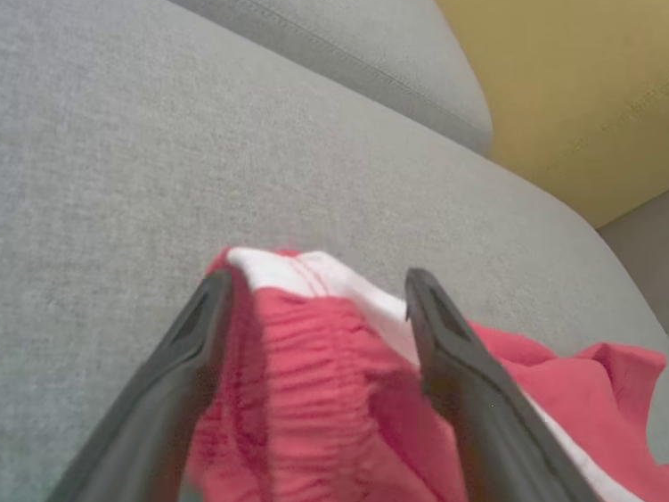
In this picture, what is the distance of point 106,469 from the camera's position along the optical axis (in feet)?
0.193

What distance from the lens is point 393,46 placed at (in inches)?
22.08

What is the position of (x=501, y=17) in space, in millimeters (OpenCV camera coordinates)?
(275, -383, 715)

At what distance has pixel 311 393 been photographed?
9.7 centimetres

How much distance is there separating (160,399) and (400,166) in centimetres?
26.3

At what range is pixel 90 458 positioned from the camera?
0.198 feet

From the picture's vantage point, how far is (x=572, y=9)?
2.081ft

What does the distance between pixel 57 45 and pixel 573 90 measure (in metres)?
0.658

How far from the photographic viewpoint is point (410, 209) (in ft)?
0.909

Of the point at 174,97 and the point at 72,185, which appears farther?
the point at 174,97

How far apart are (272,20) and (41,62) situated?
32.4 cm

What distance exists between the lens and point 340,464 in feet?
0.321

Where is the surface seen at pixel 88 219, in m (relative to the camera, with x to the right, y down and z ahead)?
(-0.075, -0.010, 0.130)

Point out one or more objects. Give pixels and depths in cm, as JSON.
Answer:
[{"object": "yellow cushion", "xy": [593, 42], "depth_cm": 61.0}, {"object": "garment", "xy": [317, 407], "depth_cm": 9.7}, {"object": "grey back cushion", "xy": [299, 7], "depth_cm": 45.3}]

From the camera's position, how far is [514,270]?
335mm

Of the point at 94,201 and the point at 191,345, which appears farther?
the point at 94,201

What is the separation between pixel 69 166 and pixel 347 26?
446 mm
